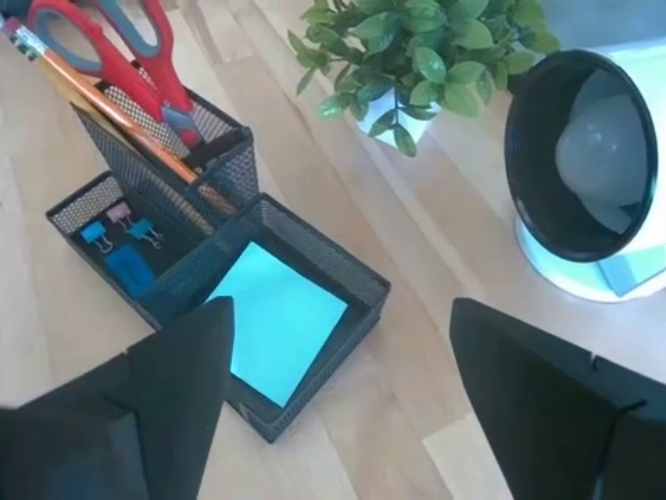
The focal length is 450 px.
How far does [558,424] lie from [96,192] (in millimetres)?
317

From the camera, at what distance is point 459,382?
0.284m

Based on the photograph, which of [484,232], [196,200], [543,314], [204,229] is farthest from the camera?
[484,232]

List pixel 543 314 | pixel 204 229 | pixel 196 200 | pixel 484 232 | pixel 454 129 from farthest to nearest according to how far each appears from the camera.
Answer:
pixel 454 129 → pixel 484 232 → pixel 543 314 → pixel 204 229 → pixel 196 200

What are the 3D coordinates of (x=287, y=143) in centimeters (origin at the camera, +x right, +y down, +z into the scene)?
(-3.8, -9.0, 37.8)

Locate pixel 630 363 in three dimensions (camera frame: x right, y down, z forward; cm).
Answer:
(19.1, 7.3, 29.9)

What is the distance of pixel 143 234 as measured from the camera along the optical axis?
316 mm

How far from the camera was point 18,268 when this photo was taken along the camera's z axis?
0.302 m

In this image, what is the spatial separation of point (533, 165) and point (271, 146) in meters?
0.201

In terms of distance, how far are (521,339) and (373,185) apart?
285 millimetres

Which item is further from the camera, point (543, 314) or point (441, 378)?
point (543, 314)

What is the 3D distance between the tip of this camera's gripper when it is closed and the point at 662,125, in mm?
169

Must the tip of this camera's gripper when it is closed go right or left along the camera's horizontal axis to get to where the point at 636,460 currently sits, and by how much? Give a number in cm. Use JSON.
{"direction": "right", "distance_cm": 3.4}

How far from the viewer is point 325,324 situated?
286 mm

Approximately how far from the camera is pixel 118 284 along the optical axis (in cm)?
29.1

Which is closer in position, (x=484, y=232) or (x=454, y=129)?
(x=484, y=232)

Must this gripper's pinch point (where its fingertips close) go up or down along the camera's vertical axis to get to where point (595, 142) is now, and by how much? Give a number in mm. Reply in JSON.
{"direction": "up", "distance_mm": 75}

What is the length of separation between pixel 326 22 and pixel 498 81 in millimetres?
126

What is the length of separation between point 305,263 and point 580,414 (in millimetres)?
240

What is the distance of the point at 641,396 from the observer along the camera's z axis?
65mm

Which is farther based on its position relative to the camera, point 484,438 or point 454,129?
point 454,129

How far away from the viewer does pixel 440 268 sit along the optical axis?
0.325 m

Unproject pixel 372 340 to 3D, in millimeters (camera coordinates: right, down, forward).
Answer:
(25, 59, 294)

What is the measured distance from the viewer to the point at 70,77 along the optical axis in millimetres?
239

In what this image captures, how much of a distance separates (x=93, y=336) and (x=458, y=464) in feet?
0.776

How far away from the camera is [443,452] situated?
26.2 cm

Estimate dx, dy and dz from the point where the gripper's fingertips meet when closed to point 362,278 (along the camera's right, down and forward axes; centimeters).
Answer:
(1.4, -0.1, 16.2)
